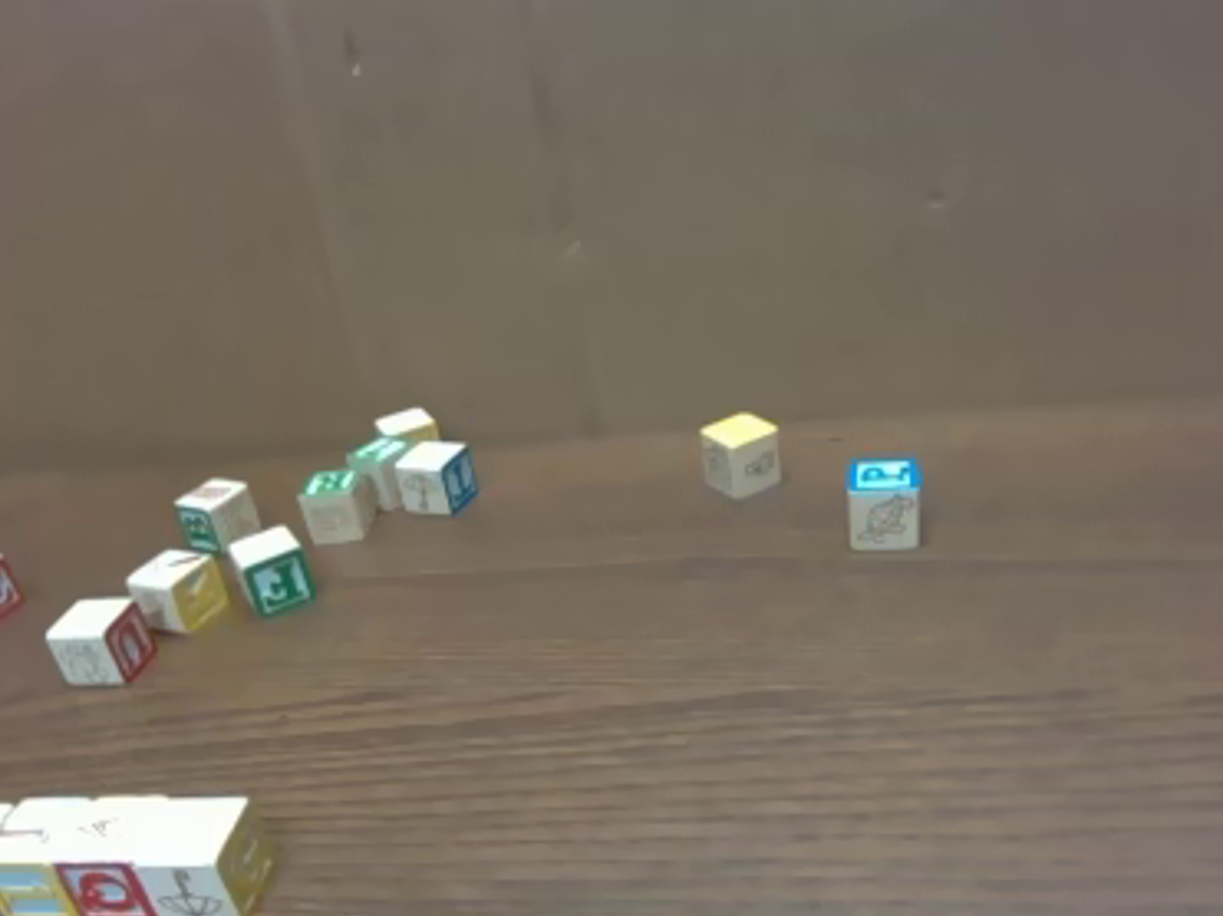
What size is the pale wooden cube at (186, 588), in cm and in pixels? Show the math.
True size ≈ 4.0 cm
Endpoints: (143, 610), (220, 572)
Apparent size = √((220 − 143)² + (610 − 572)²) = 86 px
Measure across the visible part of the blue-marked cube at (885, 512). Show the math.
True size ≈ 3.9 cm
Endpoints: (885, 459), (885, 548)
Apparent size = 548 − 459 = 89 px
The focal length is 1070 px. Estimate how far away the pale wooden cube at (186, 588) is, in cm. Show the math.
Distance from the camera = focal length × true size ÷ apparent size = 1070 × 4.0 ÷ 86 = 49.8 cm
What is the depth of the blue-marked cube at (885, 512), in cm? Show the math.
Distance from the camera = focal length × true size ÷ apparent size = 1070 × 3.9 ÷ 89 = 46.9 cm
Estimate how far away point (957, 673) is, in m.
0.395
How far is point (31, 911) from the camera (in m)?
0.359
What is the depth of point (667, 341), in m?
0.607
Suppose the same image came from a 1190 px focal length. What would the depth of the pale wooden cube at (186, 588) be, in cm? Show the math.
Distance from the camera = focal length × true size ÷ apparent size = 1190 × 4.0 ÷ 86 = 55.3 cm
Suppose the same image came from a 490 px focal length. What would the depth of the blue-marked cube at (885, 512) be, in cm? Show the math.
Distance from the camera = focal length × true size ÷ apparent size = 490 × 3.9 ÷ 89 = 21.5 cm
